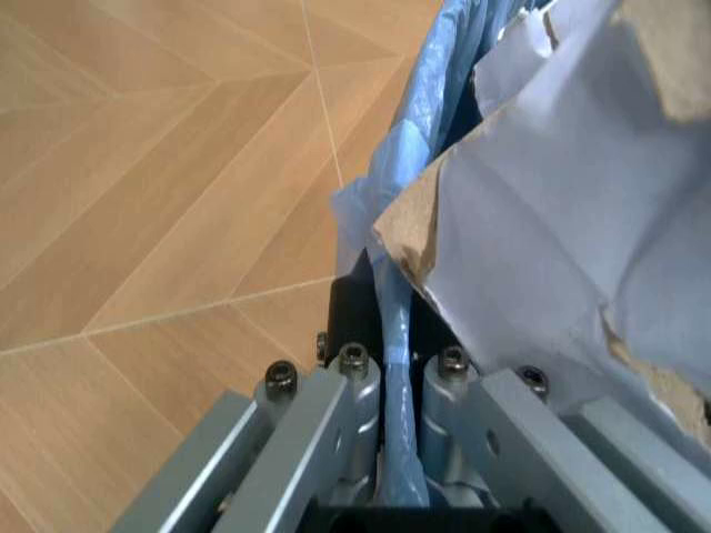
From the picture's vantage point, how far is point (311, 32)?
84.6 centimetres

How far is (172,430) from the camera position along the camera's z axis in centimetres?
46.7

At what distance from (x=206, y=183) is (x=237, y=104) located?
16.3cm

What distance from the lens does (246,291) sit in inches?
21.96

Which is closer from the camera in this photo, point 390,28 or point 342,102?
point 342,102

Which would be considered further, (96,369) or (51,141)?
(51,141)

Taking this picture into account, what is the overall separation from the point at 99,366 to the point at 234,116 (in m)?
0.409

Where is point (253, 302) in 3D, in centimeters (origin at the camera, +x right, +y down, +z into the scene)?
(-14.9, 4.2, 55.0)

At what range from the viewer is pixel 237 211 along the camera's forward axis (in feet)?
2.028

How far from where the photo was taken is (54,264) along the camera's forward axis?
561 mm

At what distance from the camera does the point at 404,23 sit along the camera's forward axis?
2.888 ft

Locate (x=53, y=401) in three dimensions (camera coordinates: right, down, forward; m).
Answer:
(-0.395, 0.135, 0.477)

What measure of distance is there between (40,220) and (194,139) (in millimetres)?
264

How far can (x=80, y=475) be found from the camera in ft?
1.446

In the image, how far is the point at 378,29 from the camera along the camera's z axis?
34.07 inches

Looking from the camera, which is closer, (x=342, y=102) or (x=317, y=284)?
(x=317, y=284)

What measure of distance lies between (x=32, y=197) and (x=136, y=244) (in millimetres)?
203

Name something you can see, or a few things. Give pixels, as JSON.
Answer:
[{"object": "blue liner", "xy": [391, 333]}]
